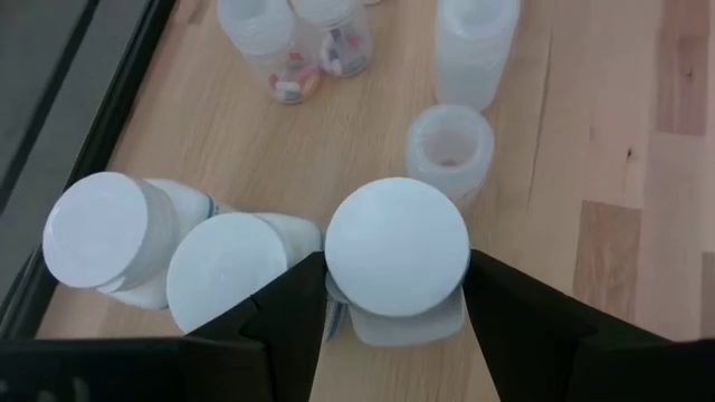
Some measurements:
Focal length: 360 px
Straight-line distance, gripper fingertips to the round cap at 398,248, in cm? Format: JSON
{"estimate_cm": 1.2}
